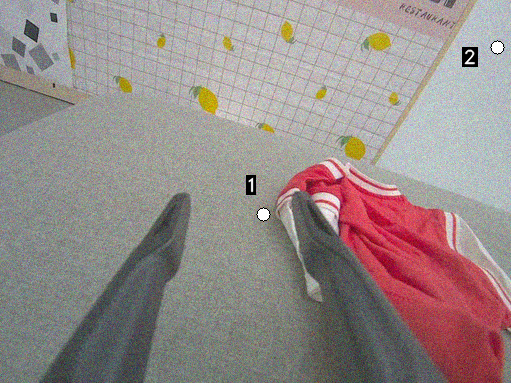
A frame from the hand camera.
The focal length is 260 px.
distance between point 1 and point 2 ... 1.176 meters
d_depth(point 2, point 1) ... 0.637 meters
